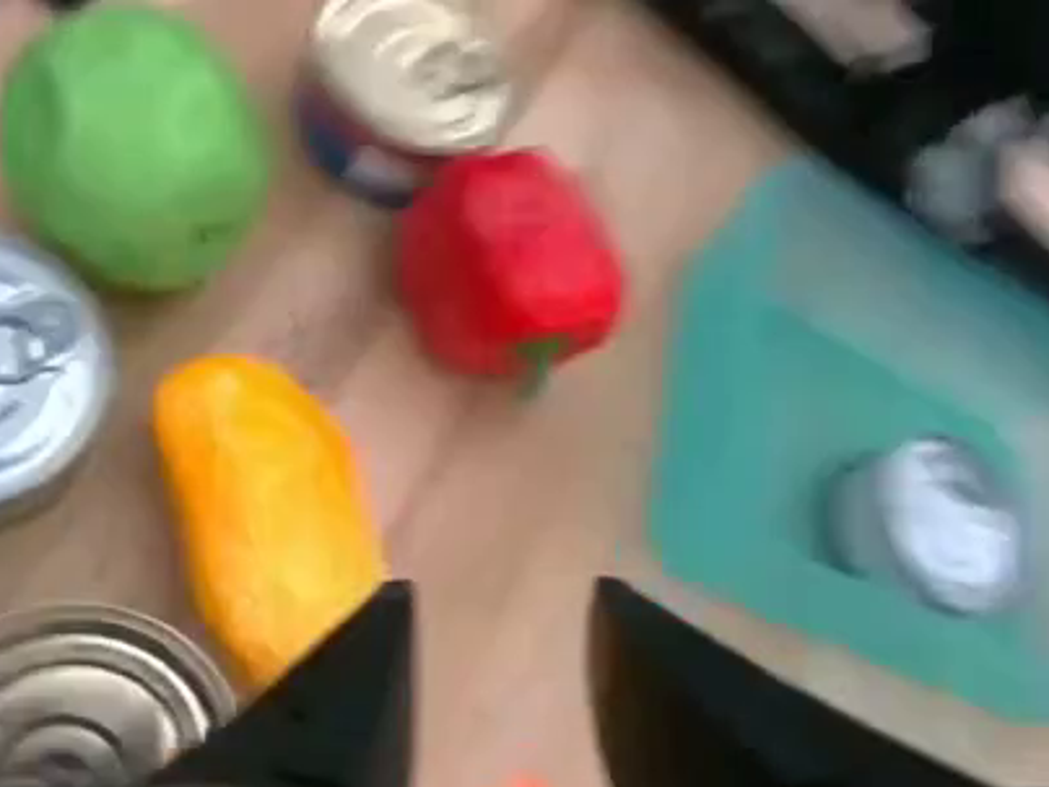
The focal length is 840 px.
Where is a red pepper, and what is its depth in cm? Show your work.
Pixel: (507, 268)
Endpoints: (438, 171), (562, 357)
Span in pixels = √((562 - 438)² + (357 - 171)²) = 224 px
Real span ≈ 8.0 cm
Depth = focal length · real span / span in pixels = 840 · 8.0 / 224 = 30.0 cm
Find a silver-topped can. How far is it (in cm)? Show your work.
Pixel: (403, 89)
Endpoints: (297, 103), (510, 103)
Span in pixels = 510 - 297 = 213 px
Real span ≈ 8.3 cm
Depth = focal length · real span / span in pixels = 840 · 8.3 / 213 = 32.7 cm
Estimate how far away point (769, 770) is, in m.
0.060
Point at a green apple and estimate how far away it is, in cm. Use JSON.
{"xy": [133, 144], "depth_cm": 23.0}
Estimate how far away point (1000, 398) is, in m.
0.467
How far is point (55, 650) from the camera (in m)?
0.208
